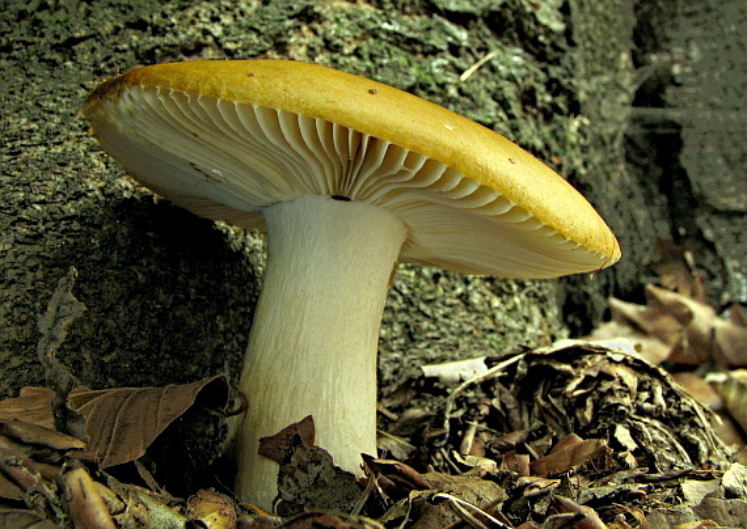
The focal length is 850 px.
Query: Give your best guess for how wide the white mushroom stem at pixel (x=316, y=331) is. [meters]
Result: I'd say 0.024 m.
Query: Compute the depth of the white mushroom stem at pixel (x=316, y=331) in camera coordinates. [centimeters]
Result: Approximately 16.6 cm.
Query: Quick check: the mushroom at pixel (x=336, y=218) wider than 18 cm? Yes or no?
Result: no
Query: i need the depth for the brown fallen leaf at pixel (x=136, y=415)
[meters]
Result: Depth: 0.150 m.
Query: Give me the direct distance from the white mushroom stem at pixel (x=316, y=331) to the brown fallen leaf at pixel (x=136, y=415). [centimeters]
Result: About 3.7 cm.
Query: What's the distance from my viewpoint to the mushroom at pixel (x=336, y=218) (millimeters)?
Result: About 168 mm from the camera.
